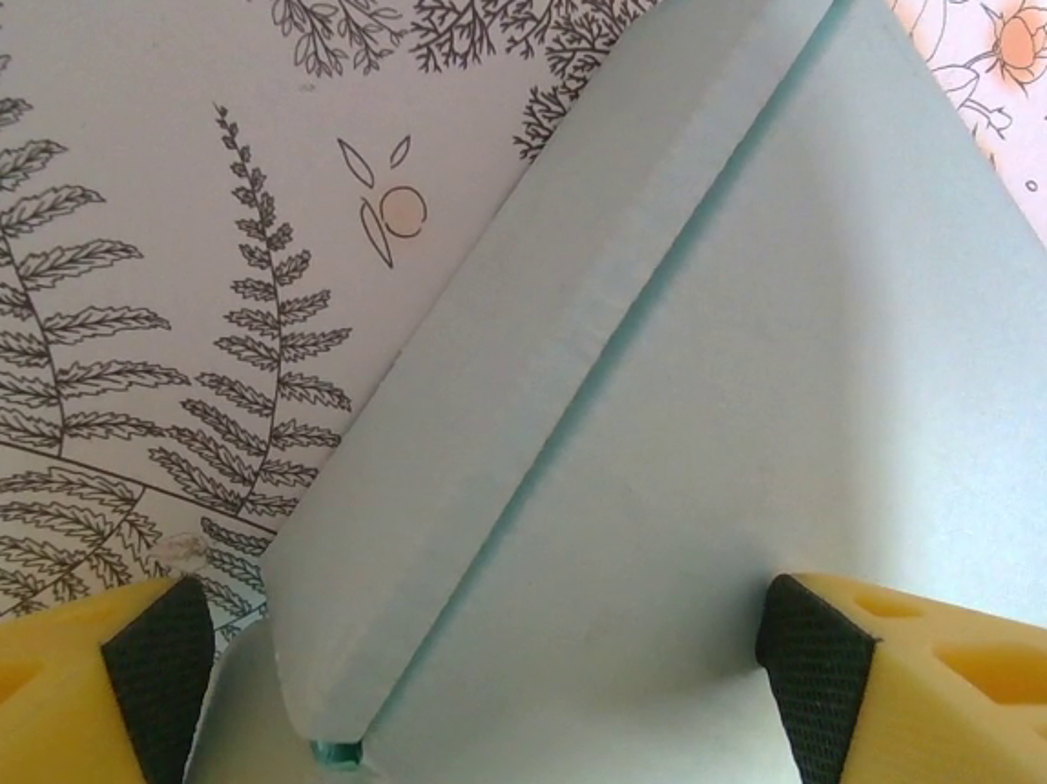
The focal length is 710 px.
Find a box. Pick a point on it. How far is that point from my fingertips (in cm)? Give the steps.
Where the fingertips would meet: pixel (483, 607), depth ≈ 9.4 cm
Box: pixel (482, 458), depth ≈ 7.2 cm
Ahead = object depth - fingertip depth = 7.2 - 9.4 = -2.2 cm
Right of the fingertips ≈ -0.1 cm
Down from the fingertips ≈ -2.3 cm
Straight-line distance = sqrt(ahead^2 + right^2 + down^2) = sqrt((-2.2)^2 + (-0.1)^2 + (-2.3)^2) = 3.2 cm
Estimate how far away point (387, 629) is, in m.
0.071
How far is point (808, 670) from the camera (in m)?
0.080
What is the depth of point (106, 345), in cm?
9.2
